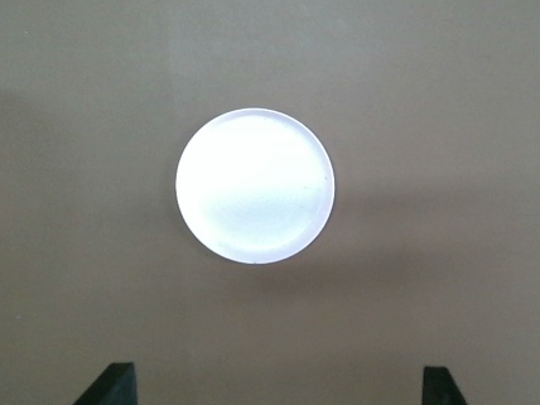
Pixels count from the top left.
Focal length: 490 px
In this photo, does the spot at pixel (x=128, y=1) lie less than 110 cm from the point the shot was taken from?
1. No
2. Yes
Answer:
2
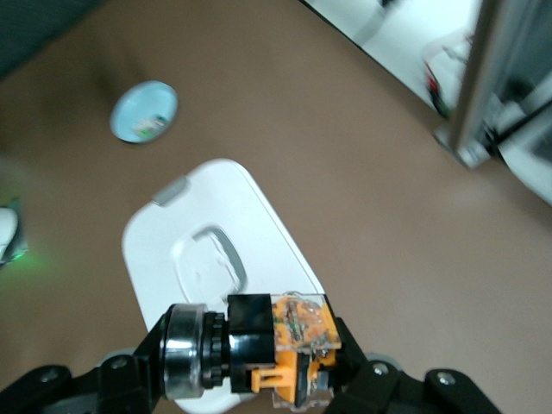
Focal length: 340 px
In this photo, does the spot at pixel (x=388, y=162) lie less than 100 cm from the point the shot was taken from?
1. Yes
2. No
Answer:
1
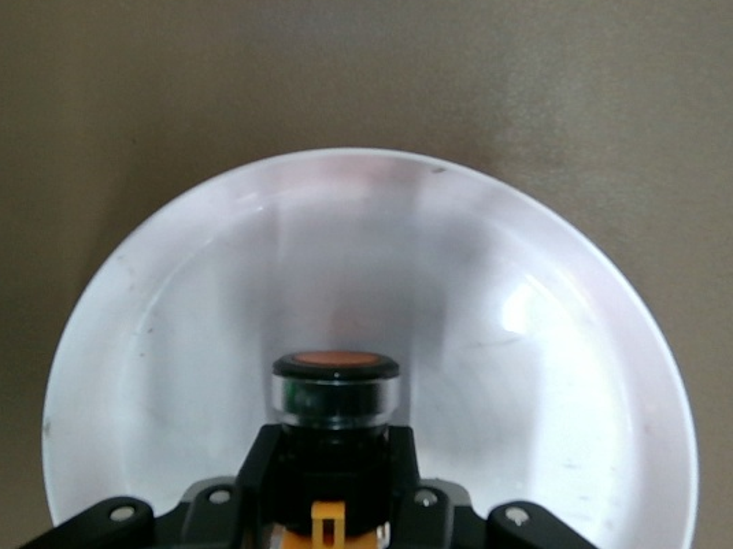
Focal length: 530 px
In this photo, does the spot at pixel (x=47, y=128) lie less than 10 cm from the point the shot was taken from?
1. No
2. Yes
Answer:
1
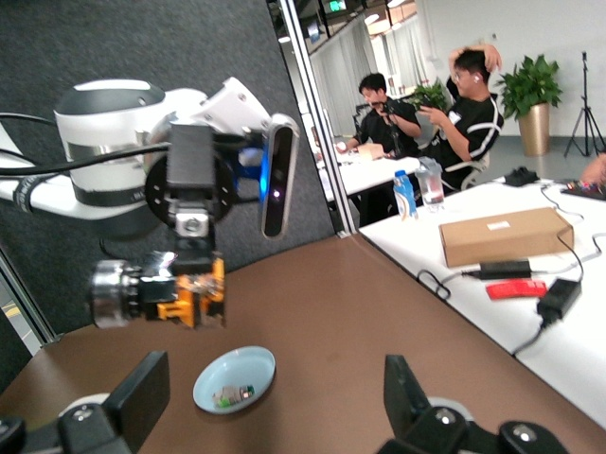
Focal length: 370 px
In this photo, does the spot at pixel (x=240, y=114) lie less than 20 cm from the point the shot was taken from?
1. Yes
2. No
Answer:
2
